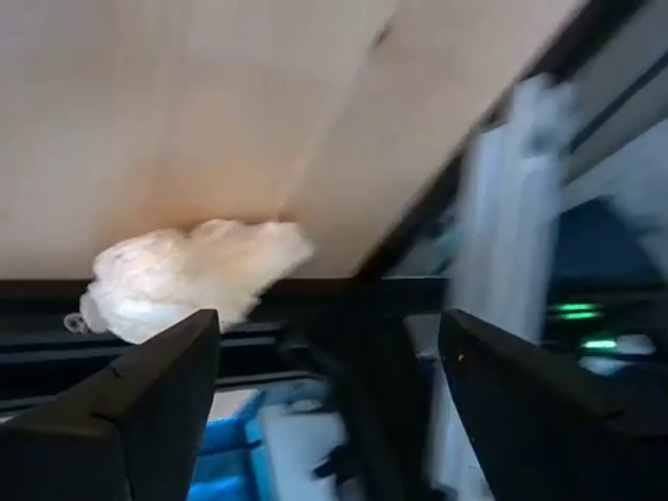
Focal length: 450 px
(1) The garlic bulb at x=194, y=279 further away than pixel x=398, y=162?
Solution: no
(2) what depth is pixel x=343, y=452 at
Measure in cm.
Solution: 17.6
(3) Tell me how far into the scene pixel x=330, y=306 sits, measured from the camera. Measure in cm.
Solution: 19.9
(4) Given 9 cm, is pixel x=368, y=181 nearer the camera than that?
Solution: no
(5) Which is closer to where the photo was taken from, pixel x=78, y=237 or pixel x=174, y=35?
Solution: pixel x=174, y=35
